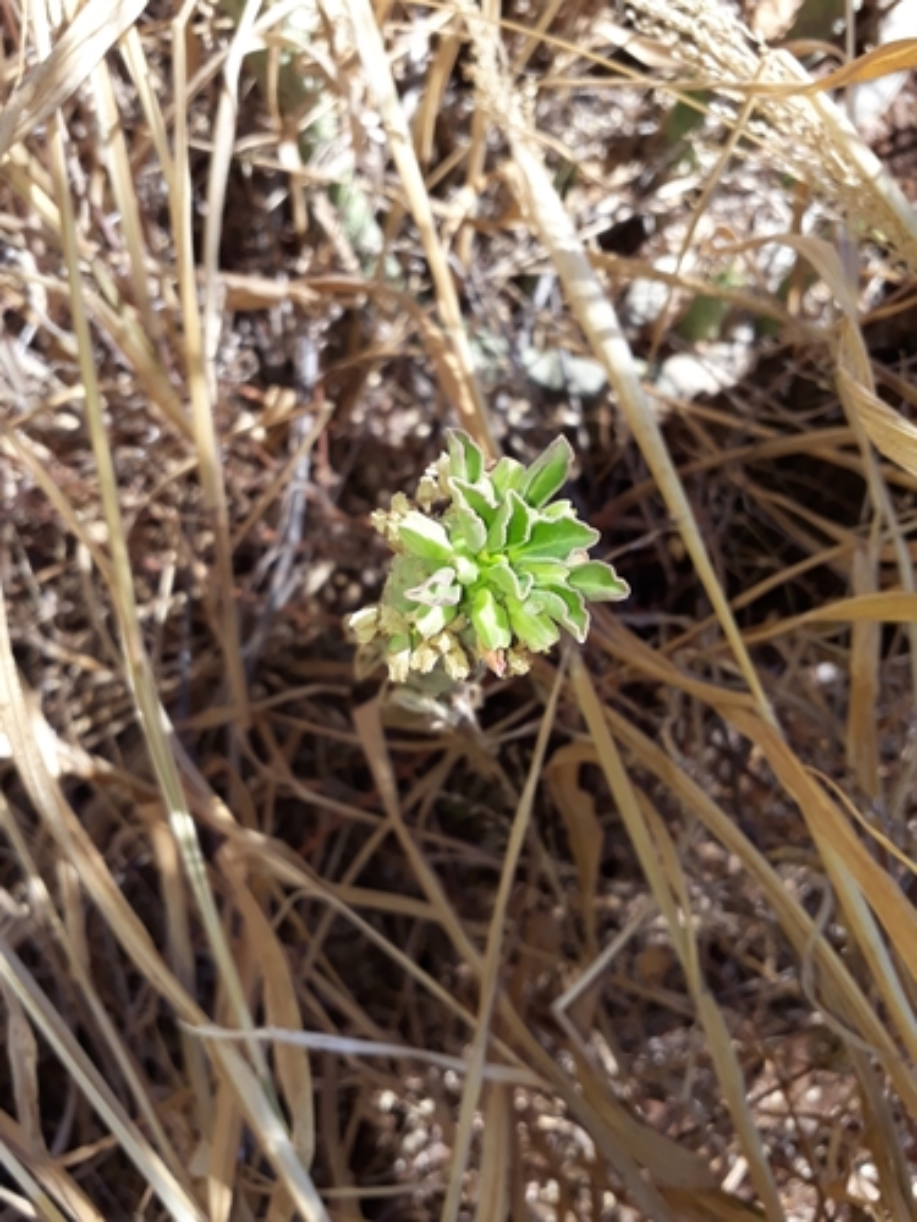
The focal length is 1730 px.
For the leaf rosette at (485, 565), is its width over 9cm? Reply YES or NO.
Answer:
NO.
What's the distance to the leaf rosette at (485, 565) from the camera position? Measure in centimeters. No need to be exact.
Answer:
Around 24cm.
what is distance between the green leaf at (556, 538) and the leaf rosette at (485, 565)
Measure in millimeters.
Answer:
Around 11mm.
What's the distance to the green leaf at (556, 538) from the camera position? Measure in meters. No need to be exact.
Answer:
Around 0.24m.
